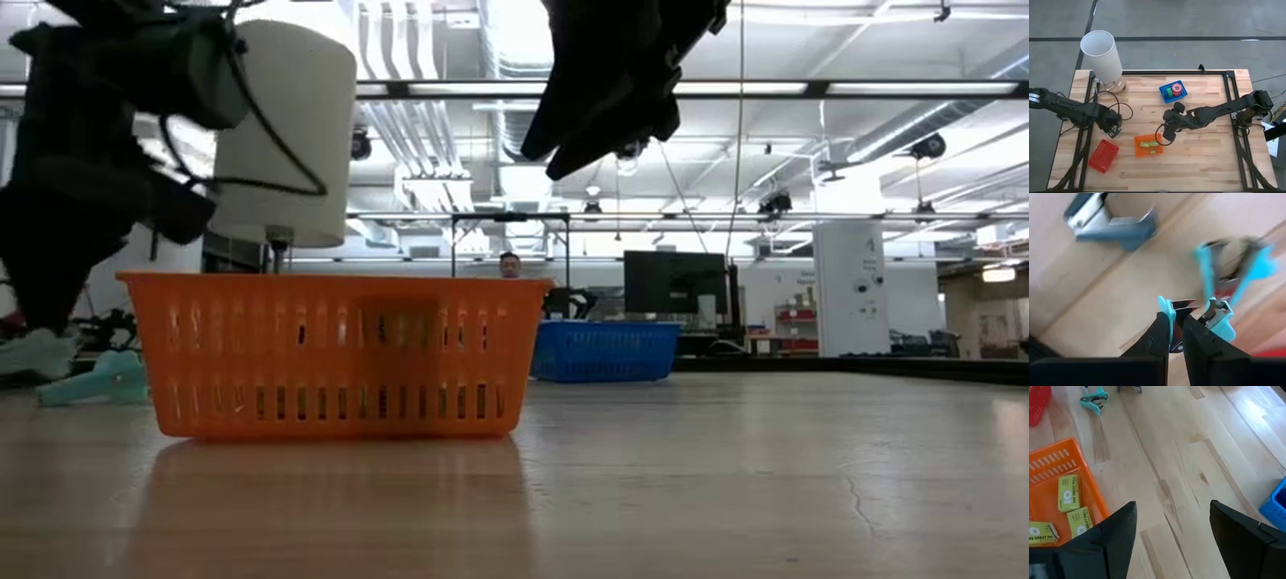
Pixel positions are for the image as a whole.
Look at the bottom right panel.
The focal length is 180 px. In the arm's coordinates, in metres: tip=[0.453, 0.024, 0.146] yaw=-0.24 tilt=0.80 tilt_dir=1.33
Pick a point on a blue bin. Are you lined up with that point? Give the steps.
Blue bin: at (1274, 511)
Spot straight below the gripper: (1168, 541)
Error right in the picture ≈ 0.146 m
Error up in the picture ≈ 0.036 m
Picture right, in the arm's axes = (cos(yaw), sin(yaw)) = (cos(-0.24), sin(-0.24)) = (0.971, -0.238)
Picture up, in the arm's axes = (-sin(yaw), cos(yaw)) = (0.238, 0.971)
Move = error right × picture right + error up × picture up = 0.146 × (0.971, -0.238) + 0.036 × (0.238, 0.971) = (0.150, 0.000) m
Goal = tip + move = (0.453, 0.024) + (0.150, 0.000) = (0.603, 0.024) m
Length of the move = √(0.150² + 0.000²) = 0.150 m
Lined up (within 0.02 m)? 0.150 ≥ 0.02, so no
